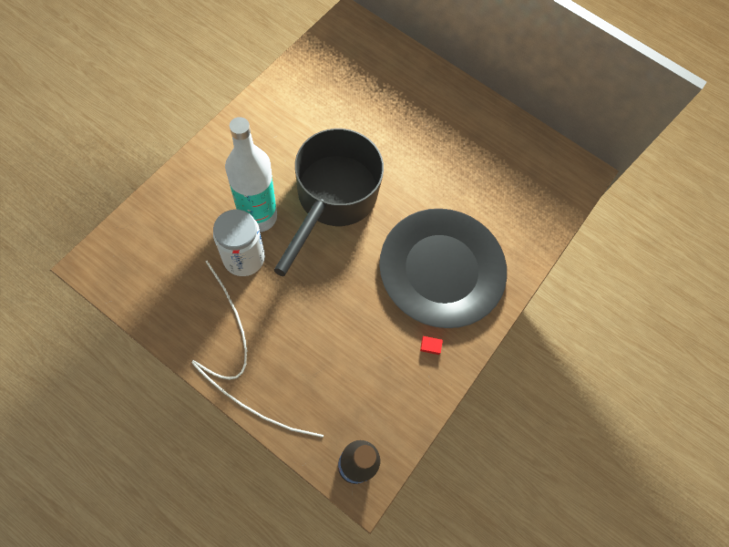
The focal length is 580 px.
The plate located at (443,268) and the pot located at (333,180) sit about 29.0 centimetres from each other.
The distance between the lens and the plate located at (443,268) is 115.1 centimetres.
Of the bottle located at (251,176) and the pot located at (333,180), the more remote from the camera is the pot.
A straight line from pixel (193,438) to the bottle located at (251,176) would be 112.2 centimetres long.
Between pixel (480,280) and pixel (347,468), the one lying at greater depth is pixel (480,280).
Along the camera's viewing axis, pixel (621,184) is 225.5 centimetres out.
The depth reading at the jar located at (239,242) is 99.6 centimetres.
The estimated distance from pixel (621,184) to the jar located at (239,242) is 176.7 centimetres.
